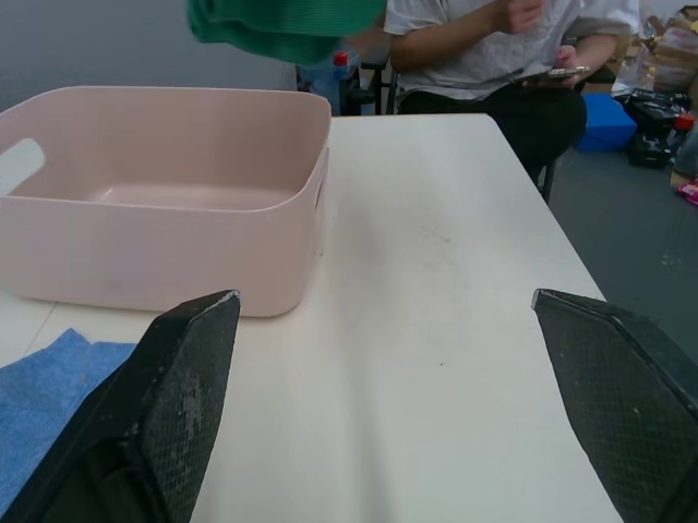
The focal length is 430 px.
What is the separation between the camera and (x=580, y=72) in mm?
829

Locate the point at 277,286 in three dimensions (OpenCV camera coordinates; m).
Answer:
(-0.044, 0.014, 0.262)

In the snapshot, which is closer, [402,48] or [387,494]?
[387,494]

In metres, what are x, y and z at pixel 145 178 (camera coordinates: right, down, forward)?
(-0.194, -0.081, 0.407)

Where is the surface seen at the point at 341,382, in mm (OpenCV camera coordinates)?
(-4, 71, 254)

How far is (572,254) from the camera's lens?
1.100 ft

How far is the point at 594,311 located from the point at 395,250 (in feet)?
0.867

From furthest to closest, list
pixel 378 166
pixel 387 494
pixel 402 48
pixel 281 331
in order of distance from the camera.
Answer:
pixel 402 48
pixel 378 166
pixel 281 331
pixel 387 494

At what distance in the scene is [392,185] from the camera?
41.4 cm

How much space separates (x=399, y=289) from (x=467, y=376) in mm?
80

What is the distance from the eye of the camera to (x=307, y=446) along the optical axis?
0.739 feet

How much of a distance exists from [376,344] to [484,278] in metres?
0.101

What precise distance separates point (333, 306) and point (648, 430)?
0.241 metres

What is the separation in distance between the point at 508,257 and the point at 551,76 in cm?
67.5

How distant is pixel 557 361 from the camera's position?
0.092m

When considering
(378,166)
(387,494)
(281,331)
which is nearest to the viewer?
(387,494)

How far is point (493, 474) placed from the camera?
8.33 inches

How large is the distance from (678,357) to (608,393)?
0.042ft

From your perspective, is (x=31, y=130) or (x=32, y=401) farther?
(x=31, y=130)

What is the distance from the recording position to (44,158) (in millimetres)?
342

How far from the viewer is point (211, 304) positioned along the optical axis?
8.4cm

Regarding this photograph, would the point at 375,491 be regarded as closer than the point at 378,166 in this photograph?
Yes

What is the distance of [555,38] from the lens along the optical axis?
0.926m
